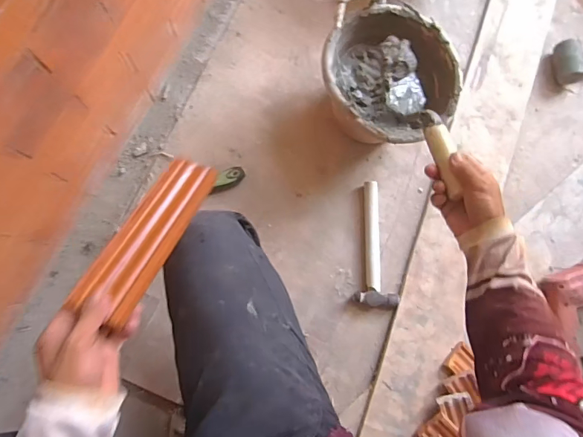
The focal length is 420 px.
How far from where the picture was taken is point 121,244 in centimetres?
46.3

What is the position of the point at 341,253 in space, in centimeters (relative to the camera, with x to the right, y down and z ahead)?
(10.3, 7.3, 87.0)

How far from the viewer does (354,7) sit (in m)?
0.78

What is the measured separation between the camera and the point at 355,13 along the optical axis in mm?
777

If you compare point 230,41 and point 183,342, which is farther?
point 230,41

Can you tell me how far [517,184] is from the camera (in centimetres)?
92.6

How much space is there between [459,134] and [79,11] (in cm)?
74.7

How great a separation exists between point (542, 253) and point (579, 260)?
0.252 ft

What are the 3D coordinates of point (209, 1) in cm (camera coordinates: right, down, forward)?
(-17.8, -47.0, 91.2)

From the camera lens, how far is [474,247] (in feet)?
1.78

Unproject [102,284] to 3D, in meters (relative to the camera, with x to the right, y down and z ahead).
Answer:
(-0.192, 0.067, 0.429)

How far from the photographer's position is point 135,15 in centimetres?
68.3

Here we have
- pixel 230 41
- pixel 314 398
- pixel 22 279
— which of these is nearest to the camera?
pixel 314 398

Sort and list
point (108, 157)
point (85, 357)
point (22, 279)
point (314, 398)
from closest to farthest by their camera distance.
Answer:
1. point (85, 357)
2. point (314, 398)
3. point (22, 279)
4. point (108, 157)

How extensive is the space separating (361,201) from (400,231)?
0.10 metres

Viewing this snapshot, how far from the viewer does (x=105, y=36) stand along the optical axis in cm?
63.5

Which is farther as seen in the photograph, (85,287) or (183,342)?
(183,342)

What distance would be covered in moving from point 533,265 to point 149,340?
80.5cm

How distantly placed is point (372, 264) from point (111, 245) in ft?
1.79

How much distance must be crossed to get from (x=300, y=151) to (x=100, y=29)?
42.6 cm

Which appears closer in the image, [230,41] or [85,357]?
[85,357]

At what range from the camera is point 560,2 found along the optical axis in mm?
987

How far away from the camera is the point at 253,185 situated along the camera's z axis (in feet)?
2.86
